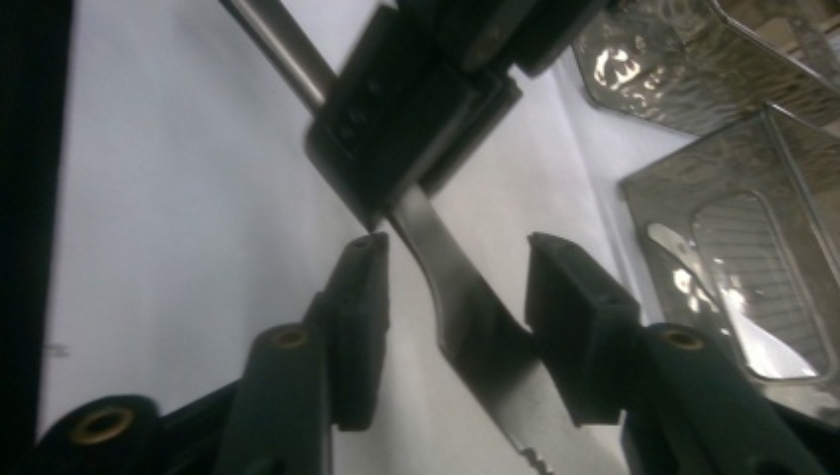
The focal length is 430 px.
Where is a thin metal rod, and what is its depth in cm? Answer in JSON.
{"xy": [308, 66], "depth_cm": 10.1}
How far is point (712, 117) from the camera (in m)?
0.30
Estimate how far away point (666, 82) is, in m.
0.25
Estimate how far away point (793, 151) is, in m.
0.25
